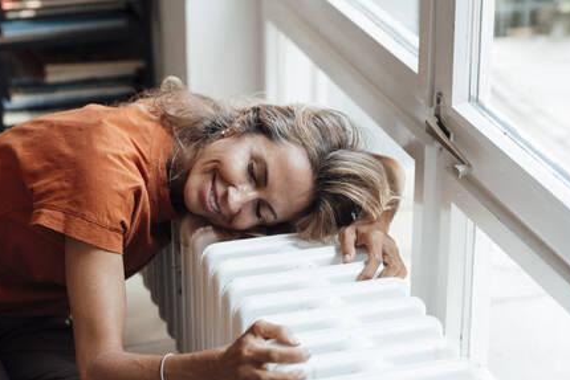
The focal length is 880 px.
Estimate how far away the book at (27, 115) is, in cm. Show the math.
Endpoints: (2, 115), (60, 110)
Real size: about 18.7 cm
Size in pixels = sqrt((60 - 2)^2 + (115 - 110)^2) = 58 px
Distance from the camera = focal length * real size / size in pixels = 880 * 18.7 / 58 = 283.7 cm
